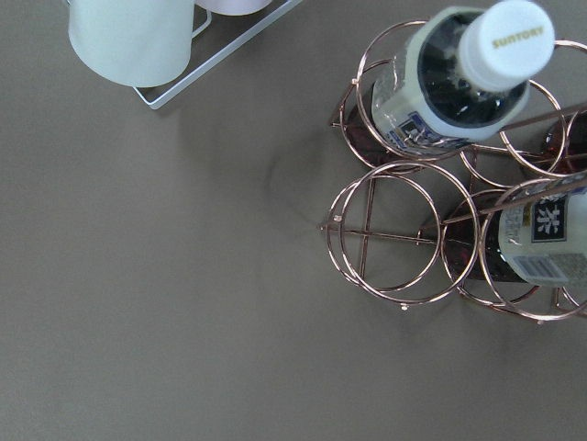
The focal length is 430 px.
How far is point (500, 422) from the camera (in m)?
0.372
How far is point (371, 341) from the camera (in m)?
0.368
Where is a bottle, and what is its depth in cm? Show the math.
Position in the image: (455, 86)
Edges: (419, 29), (509, 119)
Span in pixels = sqrt((509 - 419)^2 + (119 - 29)^2) = 127 px
True span ≈ 6.2 cm
Depth = focal length * true span / span in pixels = 430 * 6.2 / 127 = 21.0 cm
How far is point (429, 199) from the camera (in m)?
0.336
